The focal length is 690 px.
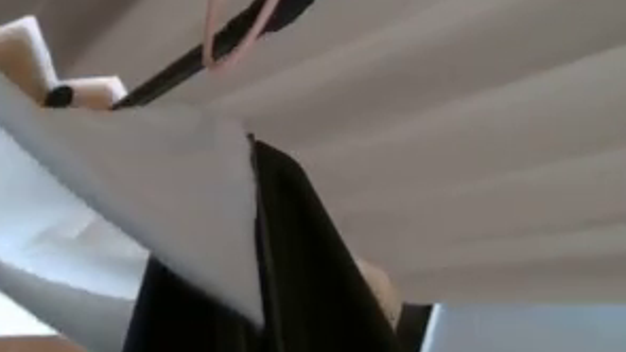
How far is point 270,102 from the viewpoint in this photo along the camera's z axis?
1.16m

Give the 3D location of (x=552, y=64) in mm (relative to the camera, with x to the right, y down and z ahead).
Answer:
(269, -127, 854)

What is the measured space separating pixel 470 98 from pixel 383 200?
1.418ft

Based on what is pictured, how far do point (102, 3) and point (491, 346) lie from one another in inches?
40.85

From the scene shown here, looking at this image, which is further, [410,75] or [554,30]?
[410,75]

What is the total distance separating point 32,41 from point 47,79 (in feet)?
0.25

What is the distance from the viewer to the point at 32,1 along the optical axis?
1.13 meters

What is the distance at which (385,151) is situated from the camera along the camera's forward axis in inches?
45.70

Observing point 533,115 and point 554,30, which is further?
point 533,115

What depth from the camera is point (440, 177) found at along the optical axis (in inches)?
46.77

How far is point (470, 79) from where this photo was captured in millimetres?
927

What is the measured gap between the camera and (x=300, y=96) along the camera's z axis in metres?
1.13

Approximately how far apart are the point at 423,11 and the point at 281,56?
0.785 feet

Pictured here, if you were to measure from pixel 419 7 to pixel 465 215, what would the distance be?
553 millimetres

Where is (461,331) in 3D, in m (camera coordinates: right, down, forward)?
(0.317, 0.341, 1.575)

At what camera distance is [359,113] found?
3.556ft

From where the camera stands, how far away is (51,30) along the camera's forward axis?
46.91 inches

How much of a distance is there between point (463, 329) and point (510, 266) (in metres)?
0.23

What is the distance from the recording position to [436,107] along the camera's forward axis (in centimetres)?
99.4

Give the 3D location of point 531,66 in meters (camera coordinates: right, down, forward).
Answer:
(0.250, -0.128, 0.868)
